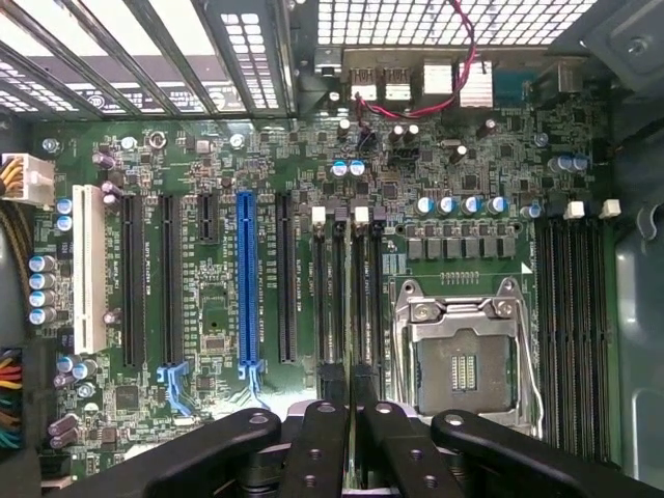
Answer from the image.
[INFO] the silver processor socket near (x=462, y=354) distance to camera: 0.22m
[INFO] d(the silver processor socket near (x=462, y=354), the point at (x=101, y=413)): 0.20m
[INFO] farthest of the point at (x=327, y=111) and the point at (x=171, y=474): the point at (x=327, y=111)
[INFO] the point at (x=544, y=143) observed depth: 0.23m
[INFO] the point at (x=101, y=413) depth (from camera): 0.22m
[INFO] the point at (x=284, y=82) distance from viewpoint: 0.18m
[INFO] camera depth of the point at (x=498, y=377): 0.22m
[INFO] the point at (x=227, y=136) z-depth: 0.22m
